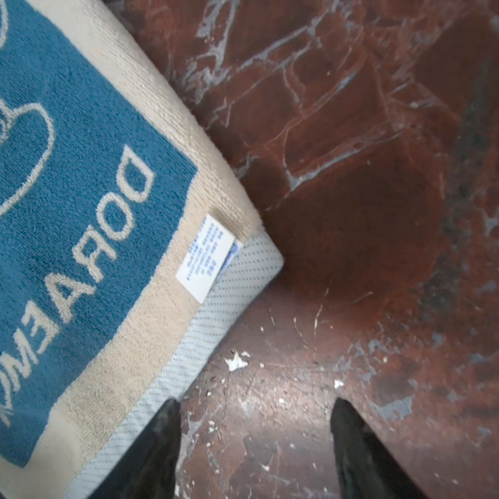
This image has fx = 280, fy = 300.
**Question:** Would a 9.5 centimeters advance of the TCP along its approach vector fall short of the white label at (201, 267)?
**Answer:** no

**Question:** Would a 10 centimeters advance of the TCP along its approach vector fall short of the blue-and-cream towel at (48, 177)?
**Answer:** no

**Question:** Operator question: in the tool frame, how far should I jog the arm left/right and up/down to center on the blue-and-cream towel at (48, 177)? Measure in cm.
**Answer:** The gripper should go 10.5 centimeters to the left and 5.4 centimeters up.

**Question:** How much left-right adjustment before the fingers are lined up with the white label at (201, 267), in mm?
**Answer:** About 21 millimeters to the left.

